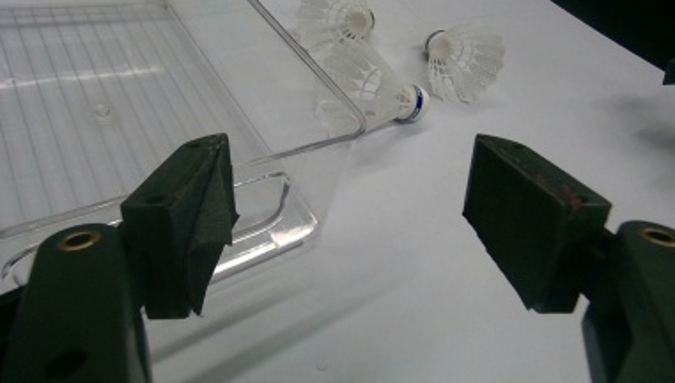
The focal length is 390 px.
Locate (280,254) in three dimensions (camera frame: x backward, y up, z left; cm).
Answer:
(-19.1, -3.1, 2.8)

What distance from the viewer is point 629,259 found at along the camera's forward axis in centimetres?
6.6

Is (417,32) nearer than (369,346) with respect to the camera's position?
No

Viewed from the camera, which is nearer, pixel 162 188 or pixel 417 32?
pixel 162 188

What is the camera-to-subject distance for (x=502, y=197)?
0.094 m

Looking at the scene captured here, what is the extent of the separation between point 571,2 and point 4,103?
685 millimetres

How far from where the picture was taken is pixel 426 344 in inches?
7.12

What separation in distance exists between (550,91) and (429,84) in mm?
139

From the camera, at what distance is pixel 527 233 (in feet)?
0.281

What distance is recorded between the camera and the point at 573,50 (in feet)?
1.502

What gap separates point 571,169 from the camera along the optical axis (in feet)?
0.994

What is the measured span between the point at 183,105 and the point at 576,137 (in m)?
0.320

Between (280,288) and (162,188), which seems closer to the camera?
(162,188)

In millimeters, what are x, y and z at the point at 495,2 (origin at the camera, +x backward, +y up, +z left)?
(-500, 247, -206)

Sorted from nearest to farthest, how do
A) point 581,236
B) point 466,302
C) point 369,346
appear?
point 581,236 → point 369,346 → point 466,302

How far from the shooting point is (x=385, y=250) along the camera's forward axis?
0.684ft

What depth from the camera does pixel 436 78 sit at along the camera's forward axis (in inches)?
12.67

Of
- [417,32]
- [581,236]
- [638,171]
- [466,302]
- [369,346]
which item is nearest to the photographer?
[581,236]

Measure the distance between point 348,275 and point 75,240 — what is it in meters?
0.137

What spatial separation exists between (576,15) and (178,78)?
584 mm

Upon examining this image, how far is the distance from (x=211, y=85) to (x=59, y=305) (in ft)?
0.736

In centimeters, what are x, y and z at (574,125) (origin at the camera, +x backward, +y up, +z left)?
(-34.8, 6.0, -21.5)

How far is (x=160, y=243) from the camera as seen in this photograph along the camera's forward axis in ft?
0.244
